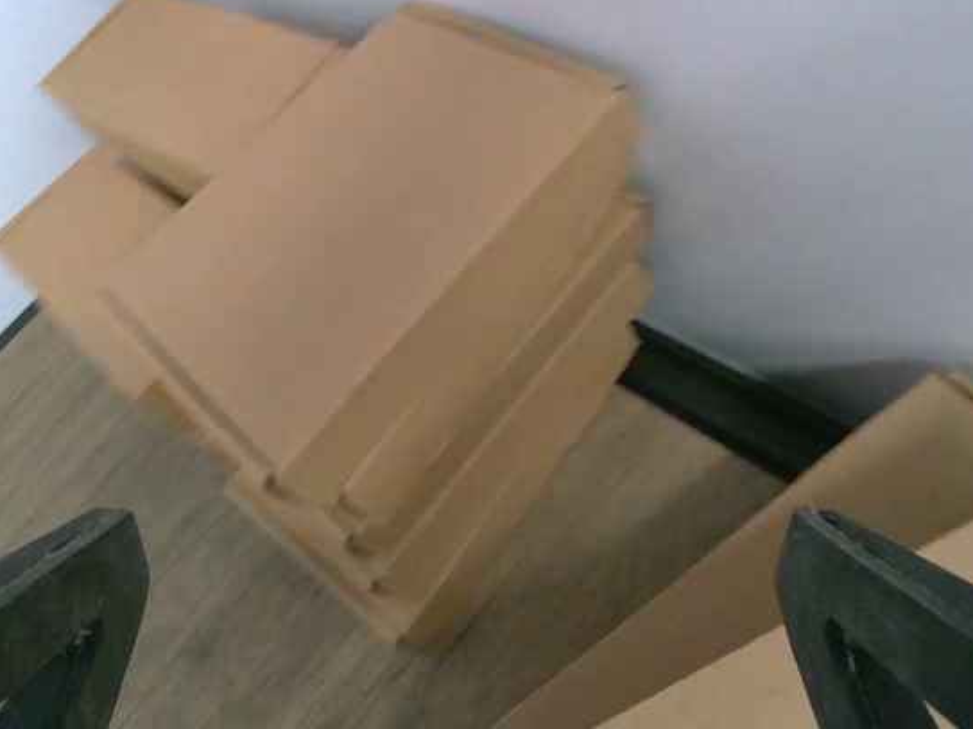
Question: What move in the plane normal to the approach direction makes the tool tip face the box at pixel (479,169) head-on?
Answer: Right 0.7 cm, up 0.1 cm.

Question: Along the gripper's pointing direction, how far is the fingertip plane from the cardboard at pixel (941,459)?
Answer: 15.3 cm.

Question: In the left-right direction, how far is the cardboard at pixel (941,459) from the fingers?
Answer: Right 19.2 cm.

Question: Report the distance the box at pixel (479,169) lies ahead of the fingertips along the gripper's heading.
Answer: 19.8 cm.

